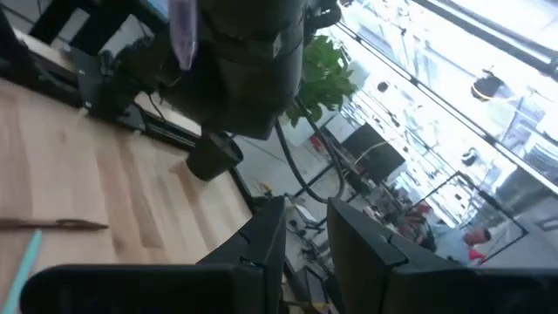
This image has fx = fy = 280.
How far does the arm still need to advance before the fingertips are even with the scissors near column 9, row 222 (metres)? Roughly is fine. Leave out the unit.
0.15
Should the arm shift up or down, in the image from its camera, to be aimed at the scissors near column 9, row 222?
down
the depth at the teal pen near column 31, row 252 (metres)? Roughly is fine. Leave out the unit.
0.29
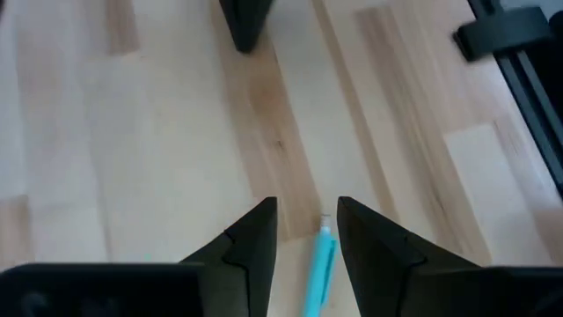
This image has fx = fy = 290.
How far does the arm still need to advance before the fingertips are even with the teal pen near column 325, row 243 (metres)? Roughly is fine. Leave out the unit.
0.04
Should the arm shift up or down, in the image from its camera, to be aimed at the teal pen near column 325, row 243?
down
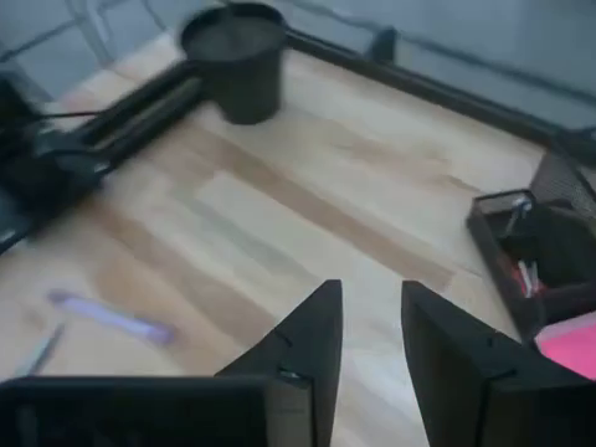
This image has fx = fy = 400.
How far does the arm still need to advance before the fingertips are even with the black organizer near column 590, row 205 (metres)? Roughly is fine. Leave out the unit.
0.18
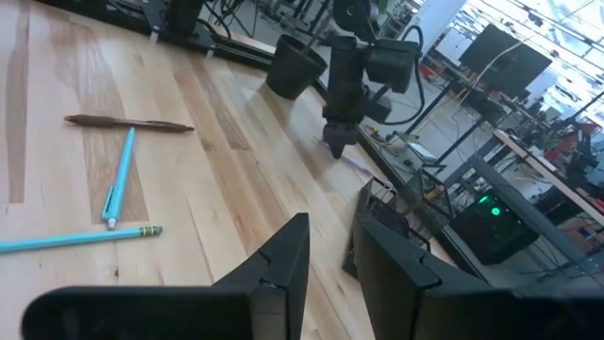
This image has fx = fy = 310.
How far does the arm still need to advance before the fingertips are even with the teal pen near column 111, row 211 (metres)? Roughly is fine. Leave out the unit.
0.15
